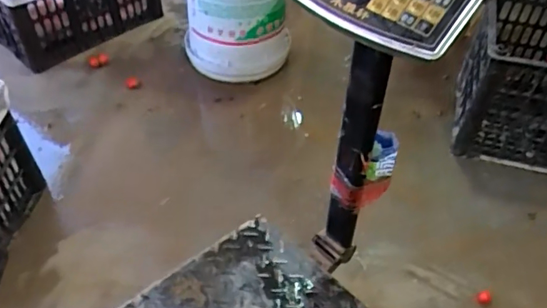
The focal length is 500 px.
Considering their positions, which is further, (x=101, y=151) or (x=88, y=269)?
(x=101, y=151)

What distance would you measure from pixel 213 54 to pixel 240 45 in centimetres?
10.0

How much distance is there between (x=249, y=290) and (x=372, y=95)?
0.404 meters

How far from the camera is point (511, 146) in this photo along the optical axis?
4.038 ft

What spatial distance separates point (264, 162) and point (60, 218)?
0.609 metres

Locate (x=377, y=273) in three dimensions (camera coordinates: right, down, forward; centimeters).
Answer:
(21.3, 24.6, 101.0)

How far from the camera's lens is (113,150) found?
152.1 centimetres

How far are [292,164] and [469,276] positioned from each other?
0.638 m

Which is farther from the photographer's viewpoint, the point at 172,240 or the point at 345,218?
the point at 172,240

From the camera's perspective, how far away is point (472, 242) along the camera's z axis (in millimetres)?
1099

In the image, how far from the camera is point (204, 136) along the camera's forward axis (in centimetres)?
149.1

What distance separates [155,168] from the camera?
5.141ft

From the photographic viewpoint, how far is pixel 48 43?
1.467m

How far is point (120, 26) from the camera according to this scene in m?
1.521

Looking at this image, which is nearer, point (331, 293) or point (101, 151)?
point (331, 293)

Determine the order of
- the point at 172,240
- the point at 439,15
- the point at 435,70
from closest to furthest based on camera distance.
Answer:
the point at 439,15, the point at 172,240, the point at 435,70

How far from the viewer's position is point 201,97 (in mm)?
1442

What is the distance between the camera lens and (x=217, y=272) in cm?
88.5

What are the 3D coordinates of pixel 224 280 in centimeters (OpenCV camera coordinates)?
(-8.6, 22.5, 87.2)

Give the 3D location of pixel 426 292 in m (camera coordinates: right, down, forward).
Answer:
(0.302, 0.276, 0.970)

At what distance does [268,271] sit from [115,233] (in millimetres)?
387

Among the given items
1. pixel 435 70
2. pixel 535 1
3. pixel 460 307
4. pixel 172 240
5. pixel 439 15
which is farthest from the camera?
pixel 435 70

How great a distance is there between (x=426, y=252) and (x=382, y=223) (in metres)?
0.113
